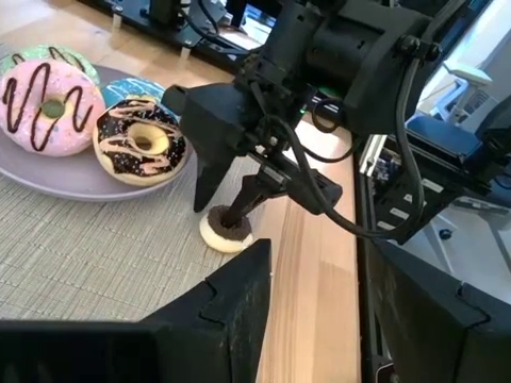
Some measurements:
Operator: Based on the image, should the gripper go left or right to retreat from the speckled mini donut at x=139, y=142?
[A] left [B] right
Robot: B
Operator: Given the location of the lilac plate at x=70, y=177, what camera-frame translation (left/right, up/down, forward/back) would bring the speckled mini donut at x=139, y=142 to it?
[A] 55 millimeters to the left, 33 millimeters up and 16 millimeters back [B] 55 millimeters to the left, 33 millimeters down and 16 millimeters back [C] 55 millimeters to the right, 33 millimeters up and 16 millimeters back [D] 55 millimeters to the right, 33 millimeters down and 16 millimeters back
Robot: B
